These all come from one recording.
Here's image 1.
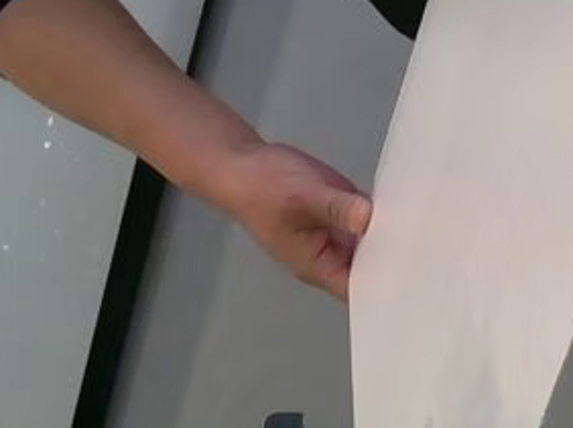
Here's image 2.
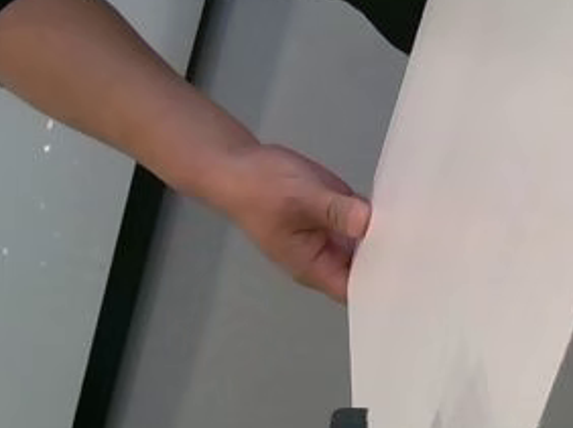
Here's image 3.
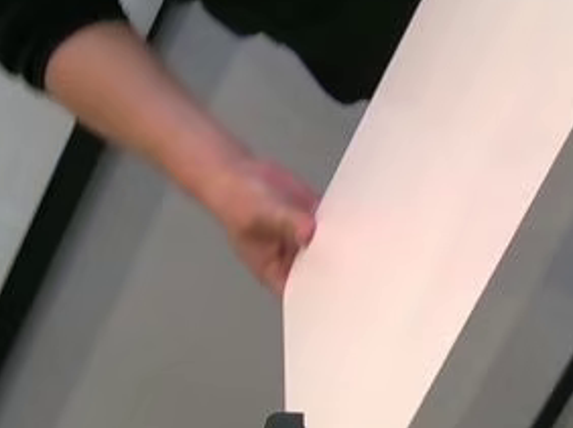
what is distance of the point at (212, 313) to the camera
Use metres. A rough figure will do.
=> about 1.5 m
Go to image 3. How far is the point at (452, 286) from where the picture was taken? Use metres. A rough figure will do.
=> about 0.3 m
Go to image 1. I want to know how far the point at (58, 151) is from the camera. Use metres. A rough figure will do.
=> about 1.4 m
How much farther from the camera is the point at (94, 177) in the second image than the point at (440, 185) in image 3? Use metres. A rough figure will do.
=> 1.1 m
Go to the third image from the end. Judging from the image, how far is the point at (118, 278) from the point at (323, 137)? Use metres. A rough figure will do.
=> about 0.4 m
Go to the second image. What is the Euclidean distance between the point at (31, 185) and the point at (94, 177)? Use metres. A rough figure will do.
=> about 0.1 m
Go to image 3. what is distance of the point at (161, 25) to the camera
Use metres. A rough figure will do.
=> about 1.3 m
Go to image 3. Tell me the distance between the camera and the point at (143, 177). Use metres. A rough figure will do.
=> about 1.4 m
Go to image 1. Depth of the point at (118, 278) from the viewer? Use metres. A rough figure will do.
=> about 1.4 m
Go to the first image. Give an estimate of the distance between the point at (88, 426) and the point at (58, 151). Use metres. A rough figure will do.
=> about 0.5 m
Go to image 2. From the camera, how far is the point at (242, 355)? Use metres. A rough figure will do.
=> about 1.5 m
